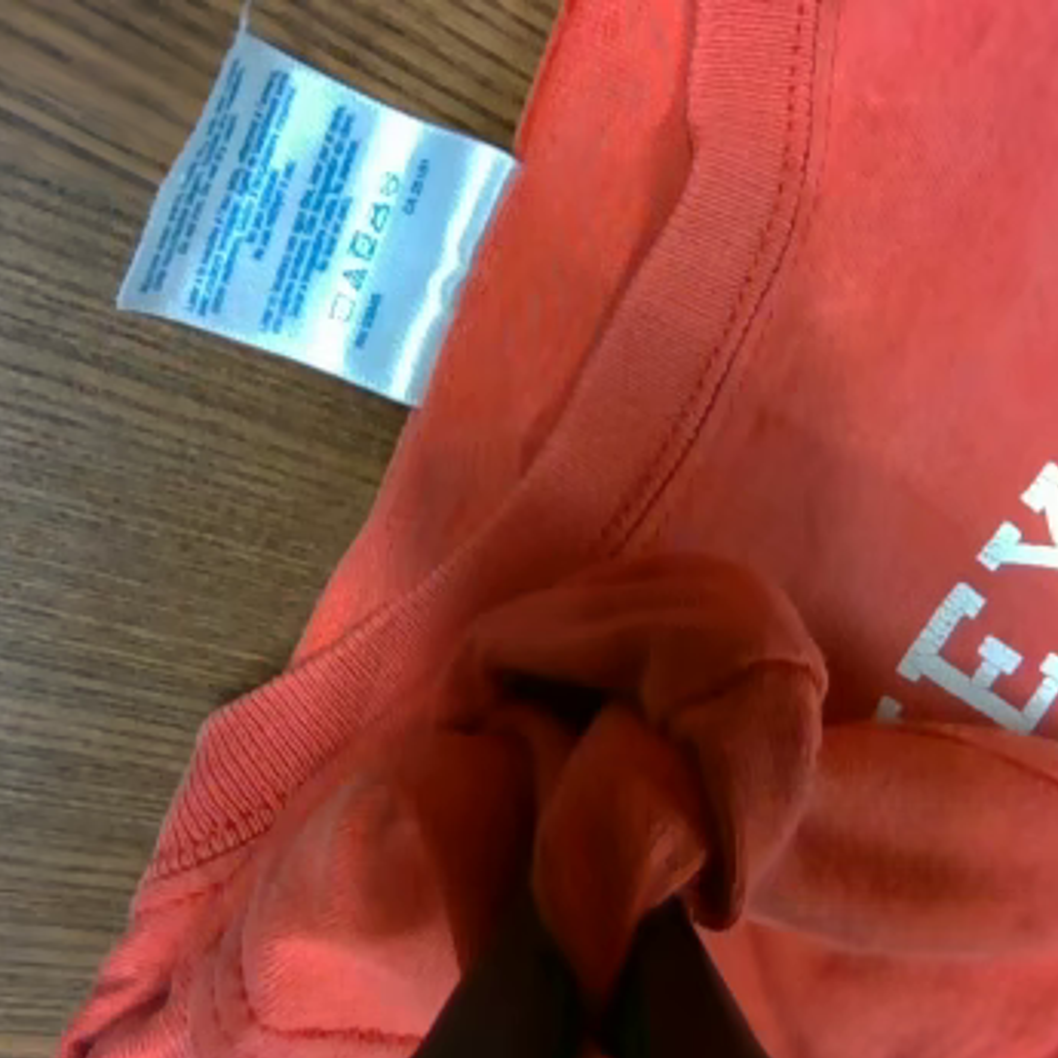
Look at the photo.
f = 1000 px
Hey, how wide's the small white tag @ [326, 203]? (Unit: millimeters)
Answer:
36 millimeters
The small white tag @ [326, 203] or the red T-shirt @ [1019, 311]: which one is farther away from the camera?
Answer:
the red T-shirt
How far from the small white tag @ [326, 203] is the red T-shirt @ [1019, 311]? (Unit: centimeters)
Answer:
11.3 centimeters
